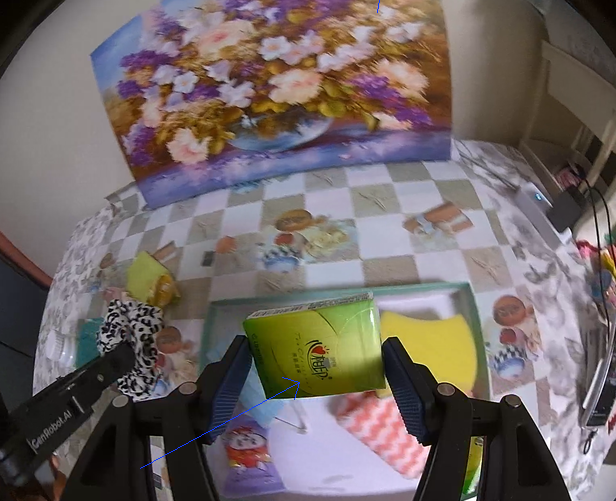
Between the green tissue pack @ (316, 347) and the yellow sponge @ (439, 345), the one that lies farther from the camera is the yellow sponge.
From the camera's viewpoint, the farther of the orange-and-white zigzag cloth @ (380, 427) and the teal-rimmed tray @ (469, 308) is the teal-rimmed tray.
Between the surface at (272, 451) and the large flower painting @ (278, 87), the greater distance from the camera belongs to the large flower painting @ (278, 87).
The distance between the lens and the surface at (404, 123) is 32.8 cm.
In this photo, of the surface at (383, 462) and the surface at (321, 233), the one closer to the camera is the surface at (383, 462).
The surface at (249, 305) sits 27.0 cm from the camera.
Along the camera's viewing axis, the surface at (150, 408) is 5.9 cm out.
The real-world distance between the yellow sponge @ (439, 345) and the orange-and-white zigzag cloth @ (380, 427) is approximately 8.8 cm.
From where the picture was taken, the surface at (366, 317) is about 10.0 cm away.
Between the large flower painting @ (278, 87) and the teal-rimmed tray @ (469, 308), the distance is 37.9 cm.
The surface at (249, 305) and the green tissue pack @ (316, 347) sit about 18.2 cm from each other.
